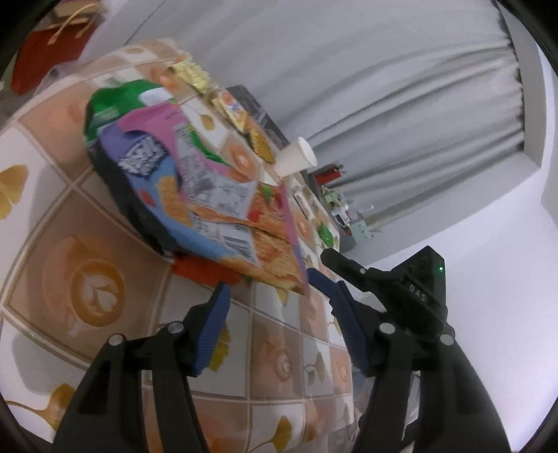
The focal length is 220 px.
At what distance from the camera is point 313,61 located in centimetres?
77.2

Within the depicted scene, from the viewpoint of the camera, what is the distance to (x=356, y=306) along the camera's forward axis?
0.304 ft

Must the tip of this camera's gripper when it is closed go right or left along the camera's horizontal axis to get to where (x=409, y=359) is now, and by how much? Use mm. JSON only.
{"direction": "right", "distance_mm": 46}

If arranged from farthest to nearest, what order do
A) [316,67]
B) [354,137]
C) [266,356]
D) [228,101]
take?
[354,137] > [316,67] > [228,101] > [266,356]

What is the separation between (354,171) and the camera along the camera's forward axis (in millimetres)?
1350

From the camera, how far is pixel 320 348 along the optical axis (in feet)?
0.990

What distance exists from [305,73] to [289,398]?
45.70 inches

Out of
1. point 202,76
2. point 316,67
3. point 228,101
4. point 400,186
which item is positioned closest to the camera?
point 202,76

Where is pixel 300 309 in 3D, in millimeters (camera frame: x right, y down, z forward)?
(30, 109, 304)

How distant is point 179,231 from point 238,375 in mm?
133

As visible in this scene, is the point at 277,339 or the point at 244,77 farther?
the point at 244,77

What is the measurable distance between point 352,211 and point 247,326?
1.399 meters

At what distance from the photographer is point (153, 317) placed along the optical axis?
12.3 centimetres

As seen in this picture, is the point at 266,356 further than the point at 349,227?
No

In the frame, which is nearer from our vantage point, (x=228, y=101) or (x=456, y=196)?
(x=228, y=101)

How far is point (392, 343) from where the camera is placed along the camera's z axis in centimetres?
6.5

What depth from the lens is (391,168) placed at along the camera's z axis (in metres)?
1.293

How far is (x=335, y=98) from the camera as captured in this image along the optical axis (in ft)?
2.911

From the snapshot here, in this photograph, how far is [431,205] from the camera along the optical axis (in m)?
1.356

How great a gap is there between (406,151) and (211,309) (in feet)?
4.906

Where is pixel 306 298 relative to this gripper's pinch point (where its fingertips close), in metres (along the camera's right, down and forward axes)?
(0.043, 0.067, 0.205)

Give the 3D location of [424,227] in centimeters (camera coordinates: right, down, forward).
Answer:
(106.6, -6.0, 132.0)

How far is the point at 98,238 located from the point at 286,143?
929 mm

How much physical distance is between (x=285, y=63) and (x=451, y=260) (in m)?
1.922

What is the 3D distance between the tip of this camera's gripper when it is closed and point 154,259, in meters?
0.098

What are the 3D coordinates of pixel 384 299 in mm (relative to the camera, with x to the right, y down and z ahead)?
(116, 71, 211)

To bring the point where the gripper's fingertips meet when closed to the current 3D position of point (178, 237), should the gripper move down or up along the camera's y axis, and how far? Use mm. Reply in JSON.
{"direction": "up", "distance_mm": 34}
